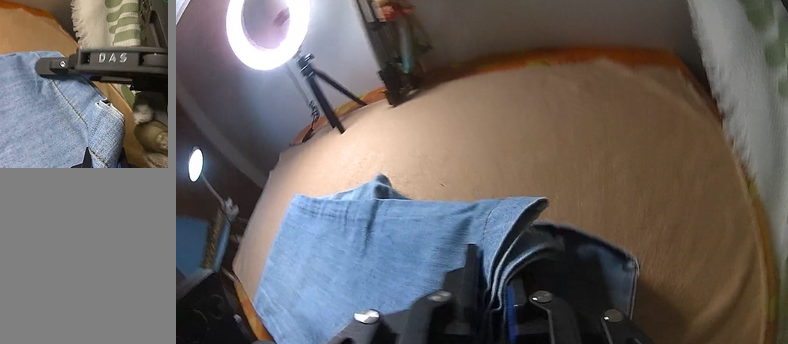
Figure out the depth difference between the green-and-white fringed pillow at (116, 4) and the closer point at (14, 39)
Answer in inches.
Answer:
approx. 6.0 in
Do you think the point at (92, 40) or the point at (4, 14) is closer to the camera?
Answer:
the point at (4, 14)
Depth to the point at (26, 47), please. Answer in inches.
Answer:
approx. 14.6 in
